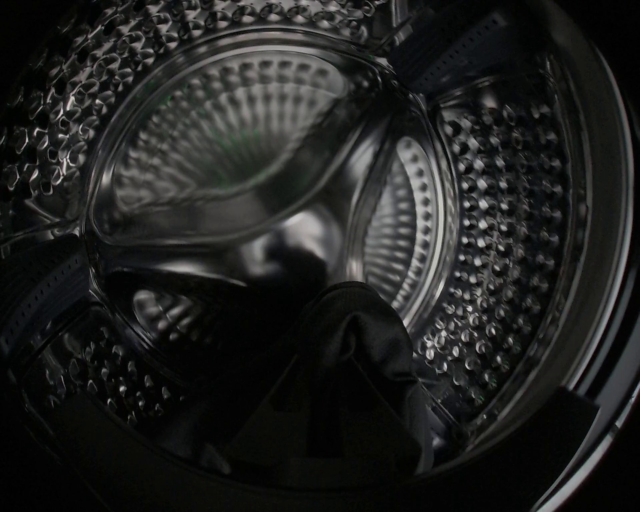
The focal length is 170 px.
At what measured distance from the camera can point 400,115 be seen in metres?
0.172

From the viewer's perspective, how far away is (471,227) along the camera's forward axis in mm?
209

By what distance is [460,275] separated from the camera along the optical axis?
0.225m

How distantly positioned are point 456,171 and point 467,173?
0.056 feet

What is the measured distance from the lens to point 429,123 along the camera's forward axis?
0.185m

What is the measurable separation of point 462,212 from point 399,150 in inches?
5.54

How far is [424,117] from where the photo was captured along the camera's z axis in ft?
0.599

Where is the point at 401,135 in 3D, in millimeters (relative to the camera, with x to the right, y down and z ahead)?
(108, -157, 183)

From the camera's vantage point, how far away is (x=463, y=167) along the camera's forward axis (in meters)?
0.188

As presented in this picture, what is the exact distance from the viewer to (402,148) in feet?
0.623

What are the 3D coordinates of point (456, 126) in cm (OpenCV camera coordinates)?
(18.9, -17.7, 16.1)

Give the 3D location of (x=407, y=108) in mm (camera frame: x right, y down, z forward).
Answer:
(118, -197, 171)

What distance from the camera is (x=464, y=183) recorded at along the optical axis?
198 mm

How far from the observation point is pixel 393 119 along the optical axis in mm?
170
